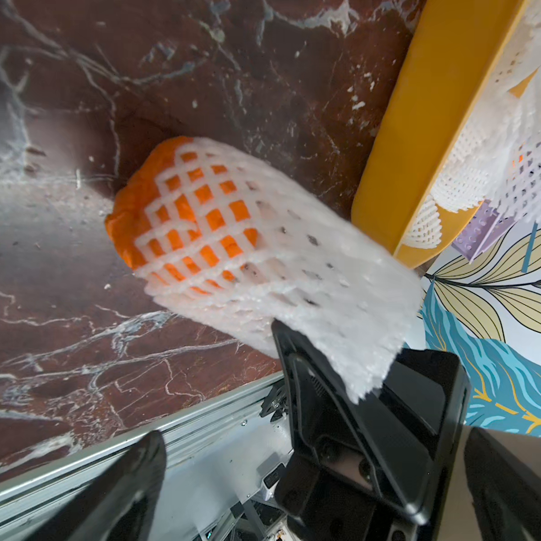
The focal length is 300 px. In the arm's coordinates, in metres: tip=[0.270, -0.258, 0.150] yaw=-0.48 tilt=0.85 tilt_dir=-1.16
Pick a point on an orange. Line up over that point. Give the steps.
Orange: pixel (135, 205)
Where the gripper would land: (217, 310)
Error right in the picture ≈ -0.004 m
Error up in the picture ≈ 0.024 m
Picture right, in the arm's axes = (cos(yaw), sin(yaw)) = (cos(-0.48), sin(-0.48)) = (0.887, -0.462)
Picture up, in the arm's axes = (-sin(yaw), cos(yaw)) = (0.462, 0.887)
Move = error right × picture right + error up × picture up = -0.004 × (0.887, -0.462) + 0.024 × (0.462, 0.887) = (0.008, 0.023) m
New position = tip + move = (0.270, -0.258) + (0.008, 0.023) = (0.278, -0.235) m
Distance to move = √(0.008² + 0.023²) = 0.024 m
Lined up already (within 0.02 m)? 0.024 ≥ 0.02, so no
